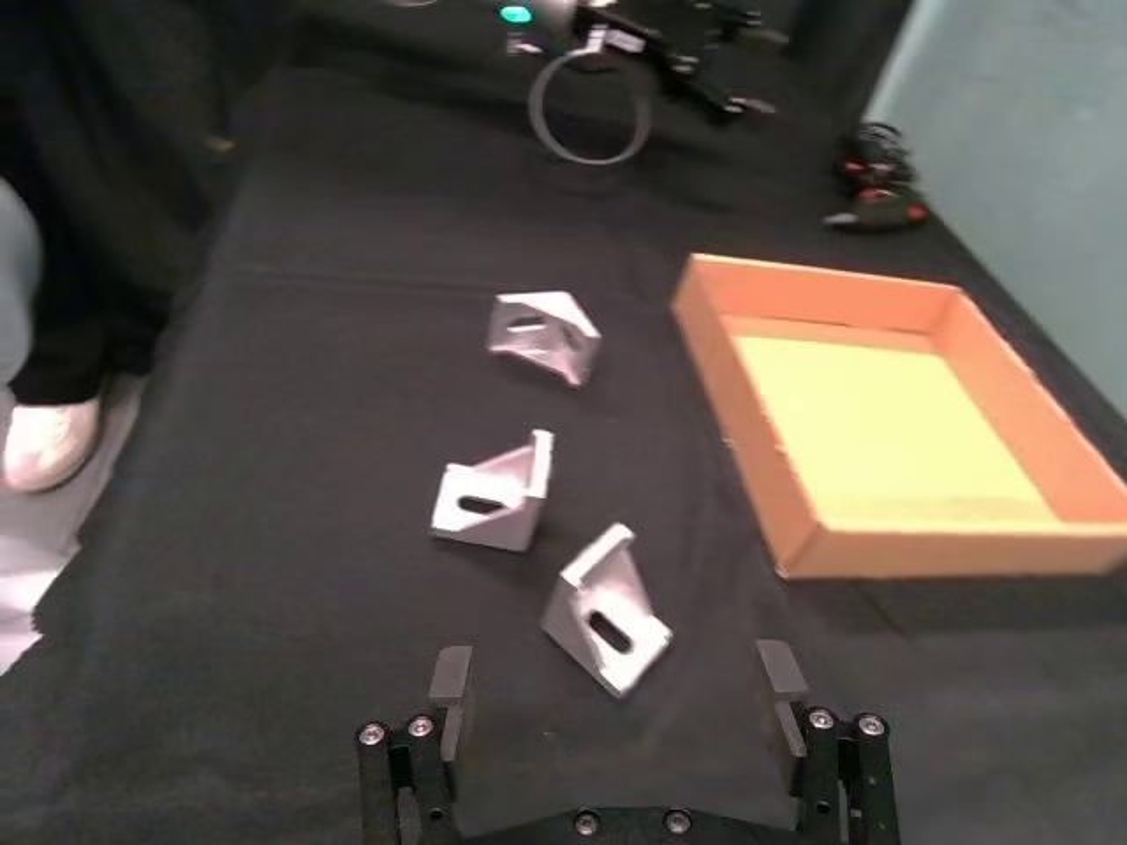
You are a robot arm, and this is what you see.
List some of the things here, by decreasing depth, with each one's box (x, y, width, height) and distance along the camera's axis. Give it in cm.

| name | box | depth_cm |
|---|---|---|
| black power tool | [824, 123, 106, 109] | 59.1 |
| orange cardboard box | [674, 255, 453, 324] | 40.9 |
| silver metal bracket | [488, 292, 114, 95] | 36.6 |
| silver metal bracket | [431, 430, 124, 121] | 30.1 |
| silver metal bracket | [542, 525, 131, 172] | 27.4 |

